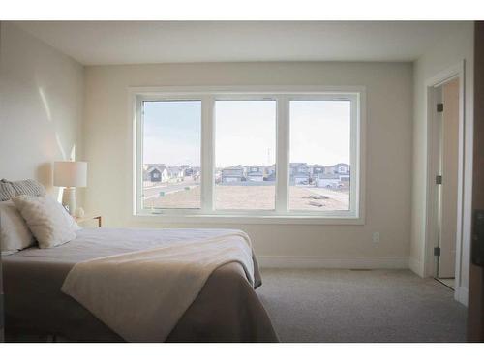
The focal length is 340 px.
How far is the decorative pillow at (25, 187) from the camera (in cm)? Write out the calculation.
Endpoints: (0, 187), (44, 188)
Real size: about 37.8 cm
Size in the image = sqrt((44 - 0)^2 + (188 - 187)^2) = 44 px
Distance from the camera = focal length * real size / size in the image = 340 * 37.8 / 44 = 292.1 cm
